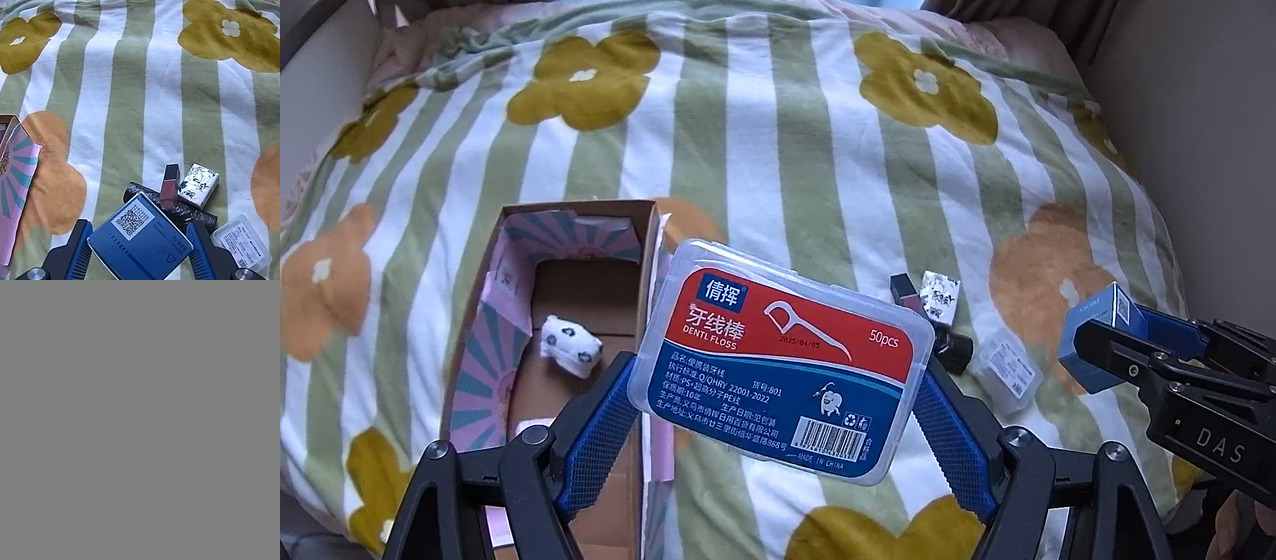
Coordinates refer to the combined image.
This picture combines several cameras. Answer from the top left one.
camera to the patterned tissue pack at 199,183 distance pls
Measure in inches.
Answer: 14.6
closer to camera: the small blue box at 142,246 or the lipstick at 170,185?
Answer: small blue box
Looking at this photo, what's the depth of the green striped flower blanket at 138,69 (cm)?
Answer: 46.9
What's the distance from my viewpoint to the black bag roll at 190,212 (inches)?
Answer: 14.0
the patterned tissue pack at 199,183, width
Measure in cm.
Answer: 5.0
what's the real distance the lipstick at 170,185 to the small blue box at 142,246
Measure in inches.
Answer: 10.3
